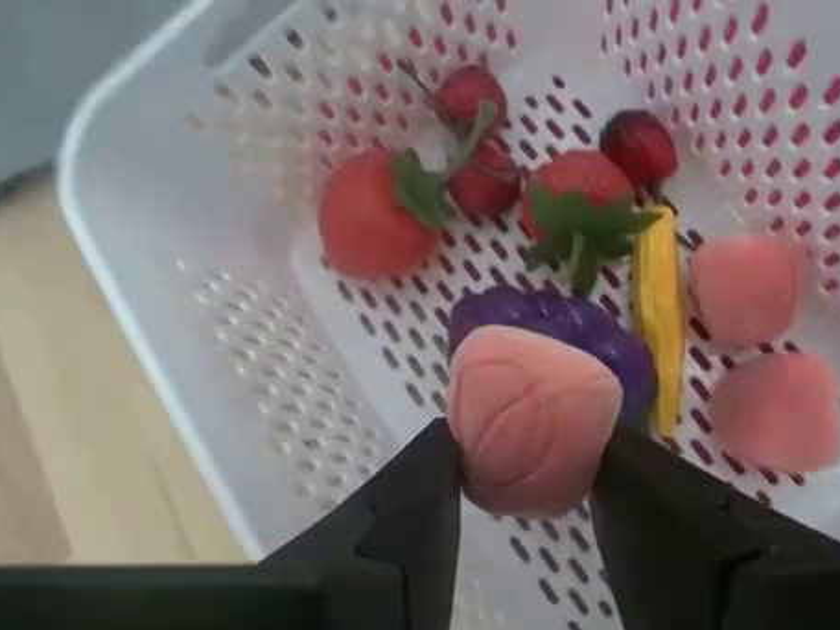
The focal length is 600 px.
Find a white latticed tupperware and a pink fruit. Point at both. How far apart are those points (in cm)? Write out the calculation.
White latticed tupperware: at (151, 111), depth ≈ 13.9 cm
Pink fruit: at (533, 422), depth ≈ 9.1 cm
Difference in the image plane ≈ 10.7 cm
Depth difference = 13.9 - 9.1 = 4.8 cm
Distance = sqrt(difference in the image plane^2 + depth difference^2) = sqrt(10.7^2 + 4.8^2) = 11.7 cm
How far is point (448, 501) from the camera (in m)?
0.091
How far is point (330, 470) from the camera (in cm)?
14.4
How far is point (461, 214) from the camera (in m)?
0.196
